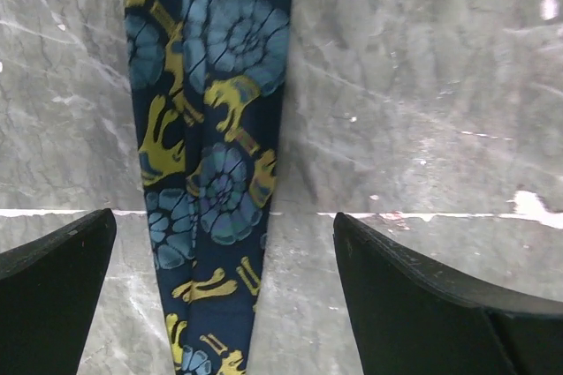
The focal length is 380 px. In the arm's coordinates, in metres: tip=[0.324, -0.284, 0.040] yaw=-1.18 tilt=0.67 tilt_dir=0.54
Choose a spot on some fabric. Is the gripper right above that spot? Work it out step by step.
Fabric: pixel (207, 8)
Going straight down, the gripper lands at: (230, 205)
Offset right in the picture ~ -0.009 m
Offset up in the picture ~ 0.081 m
Picture right, in the arm's axes = (cos(yaw), sin(yaw)) = (cos(-1.18), sin(-1.18)) = (0.381, -0.925)
Picture up, in the arm's axes = (-sin(yaw), cos(yaw)) = (0.925, 0.381)
Move = offset right * picture right + offset up * picture up = -0.009 * (0.381, -0.925) + 0.081 * (0.925, 0.381) = (0.071, 0.039) m
New position = tip + move = (0.324, -0.284) + (0.071, 0.039) = (0.395, -0.245) m
Distance to move = sqrt(0.071**2 + 0.039**2) = 0.081 m
Lined up (within 0.02 m)? 0.081 >= 0.02, so no
